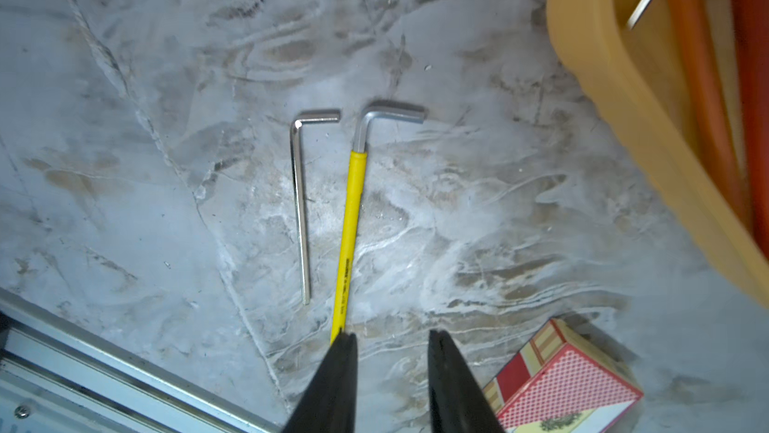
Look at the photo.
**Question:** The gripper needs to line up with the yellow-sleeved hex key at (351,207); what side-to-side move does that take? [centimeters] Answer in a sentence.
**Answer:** The off-center distance of the yellow-sleeved hex key at (351,207) from the gripper centerline is 2.6 centimeters left.

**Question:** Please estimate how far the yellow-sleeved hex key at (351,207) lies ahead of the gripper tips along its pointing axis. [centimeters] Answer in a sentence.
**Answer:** Projected onto the approach axis, the distance from the fingertips to the yellow-sleeved hex key at (351,207) comes to 8.9 centimeters.

